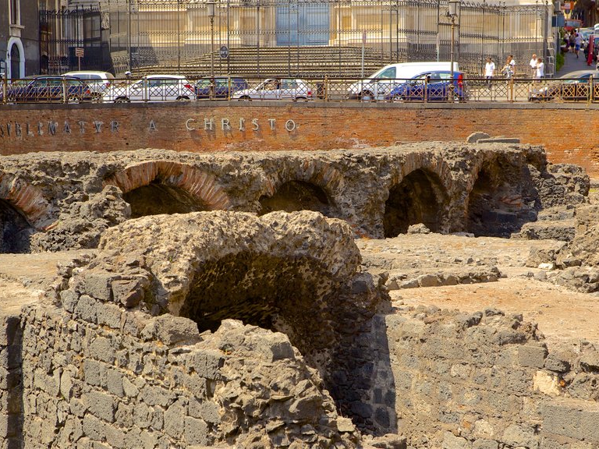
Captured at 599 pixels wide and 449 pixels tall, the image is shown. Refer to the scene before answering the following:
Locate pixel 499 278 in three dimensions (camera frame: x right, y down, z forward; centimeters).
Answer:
(218, 59, 1207)

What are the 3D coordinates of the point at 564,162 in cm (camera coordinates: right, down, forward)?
(592, -139, 2469)

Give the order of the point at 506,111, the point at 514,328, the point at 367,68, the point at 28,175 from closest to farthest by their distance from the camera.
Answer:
the point at 514,328 < the point at 28,175 < the point at 506,111 < the point at 367,68

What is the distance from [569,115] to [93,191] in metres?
13.2

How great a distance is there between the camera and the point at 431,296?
10734mm

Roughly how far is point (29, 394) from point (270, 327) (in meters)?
2.02

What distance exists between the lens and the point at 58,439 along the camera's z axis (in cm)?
766

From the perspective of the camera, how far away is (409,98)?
25.1 meters

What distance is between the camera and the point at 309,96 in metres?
25.6

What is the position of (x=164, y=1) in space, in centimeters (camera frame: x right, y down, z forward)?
(-423, -696, 3468)

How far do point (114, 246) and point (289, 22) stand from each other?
90.8 ft

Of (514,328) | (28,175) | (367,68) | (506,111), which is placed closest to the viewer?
(514,328)

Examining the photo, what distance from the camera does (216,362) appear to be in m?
6.23

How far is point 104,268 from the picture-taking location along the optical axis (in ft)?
24.4

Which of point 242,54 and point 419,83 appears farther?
point 242,54

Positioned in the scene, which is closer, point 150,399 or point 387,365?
point 150,399

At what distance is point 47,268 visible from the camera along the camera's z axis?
33.8 ft

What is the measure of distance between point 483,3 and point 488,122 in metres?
10.4

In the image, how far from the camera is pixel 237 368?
623 cm

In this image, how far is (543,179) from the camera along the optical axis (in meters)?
21.0

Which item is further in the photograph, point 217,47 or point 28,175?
point 217,47

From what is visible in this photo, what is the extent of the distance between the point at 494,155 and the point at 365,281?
12364 mm

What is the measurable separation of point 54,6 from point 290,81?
21.1m
